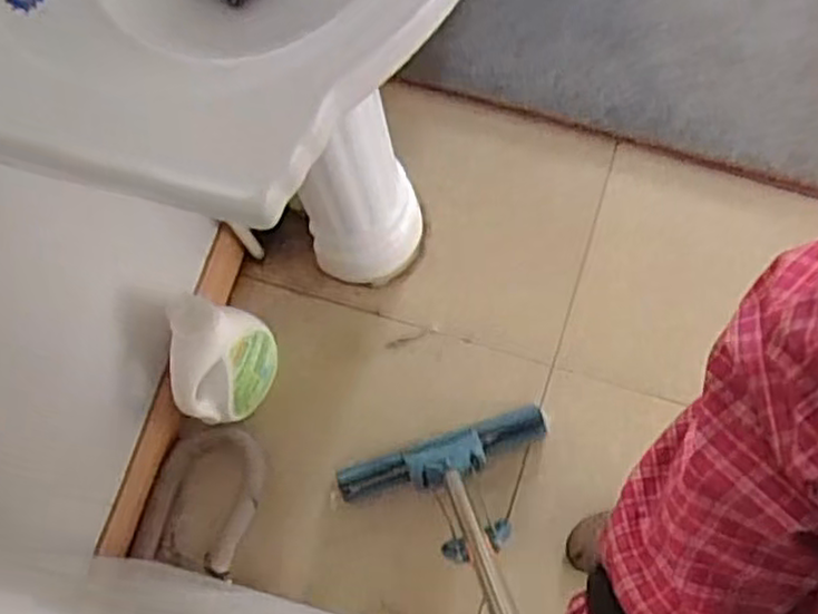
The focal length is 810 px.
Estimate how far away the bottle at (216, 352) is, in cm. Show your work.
Edges: (208, 300), (208, 425)
Physical size ≈ 17.9 cm
Size in the image = 425 - 300 = 125 px
Depth = focal length · physical size / size in the image = 810 · 17.9 / 125 = 116.0 cm
